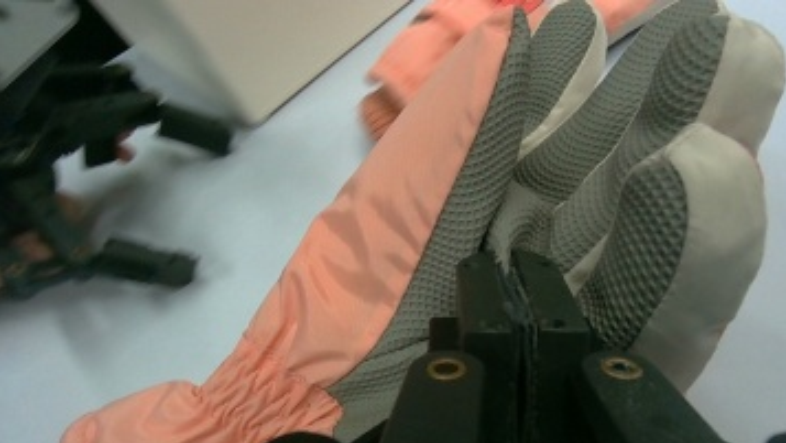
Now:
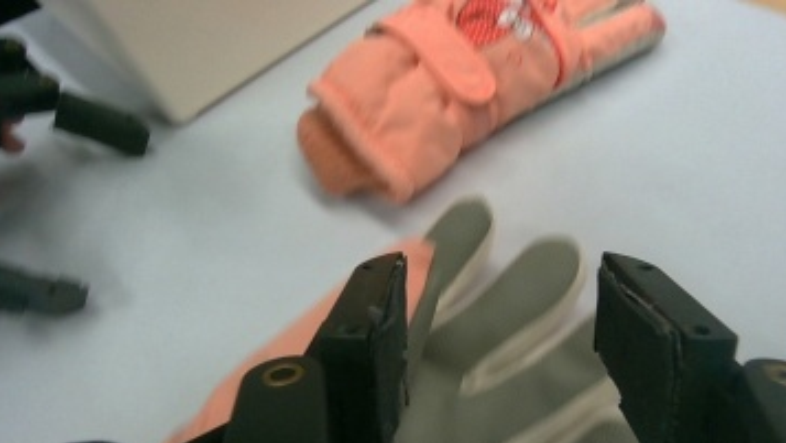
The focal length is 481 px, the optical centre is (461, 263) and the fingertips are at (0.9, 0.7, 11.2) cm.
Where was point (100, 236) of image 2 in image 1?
[200, 223]
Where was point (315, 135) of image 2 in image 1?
[378, 113]
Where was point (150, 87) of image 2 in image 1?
[231, 94]
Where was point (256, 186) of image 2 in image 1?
[327, 166]
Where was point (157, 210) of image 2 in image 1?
[246, 196]
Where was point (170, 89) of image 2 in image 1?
[247, 94]
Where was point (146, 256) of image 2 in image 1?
[240, 234]
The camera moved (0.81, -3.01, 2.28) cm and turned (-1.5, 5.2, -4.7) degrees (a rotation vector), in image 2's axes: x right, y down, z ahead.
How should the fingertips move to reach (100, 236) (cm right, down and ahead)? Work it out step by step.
In image 1: (200, 223)
Lens distortion: small
Without the rotation = (200, 223) rotated by (1.5, -5.2, 4.7) degrees = (145, 183)
Disparity in y = 183 - 236 = -53 px
Pixels from centre = 183 - 263 = -80 px
Depth = (focal length * move down - pixels from centre * move ahead) / disparity = (481 * (-3.01) - (-80) * 2.28) / (-53) = (-1447.81 - (-182.4)) / (-53) = -1265.41 / (-53) = 23.9 cm
Right of the camera ~ -18.2 cm
Down from the camera ~ -1.4 cm
From the fingertips = (right, down, depth) - fingertips = (-18.2, -1.4, 23.9) - (0.9, 0.7, 11.2) = (-19.1, -2.1, 12.7) cm
Would closing now pinch that exact spot? no
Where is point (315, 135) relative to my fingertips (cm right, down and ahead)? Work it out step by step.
In image 1: (378, 113)
Lens distortion: small
Without the rotation = (378, 113) rotated by (1.5, -5.2, 4.7) degrees = (345, 88)
Disparity in y = 88 - 135 = -47 px
Pixels from centre = 88 - 263 = -175 px
Depth = (focal length * move down - pixels from centre * move ahead) / disparity = (481 * (-3.01) - (-175) * 2.28) / (-47) = (-1447.81 - (-399)) / (-47) = -1048.81 / (-47) = 22.3 cm
Right of the camera = (x - centre x) * depth / focal length = (315 - 461) * 22.3 / 481 = -6.8 cm
Down from the camera = (y - centre y) * depth / focal length = (135 - 263) * 22.3 / 481 = -5.9 cm
From the fingertips = (right, down, depth) - fingertips = (-6.8, -5.9, 22.3) - (0.9, 0.7, 11.2) = (-7.7, -6.6, 11.1) cm
Would closing now pinch that exact spot? no
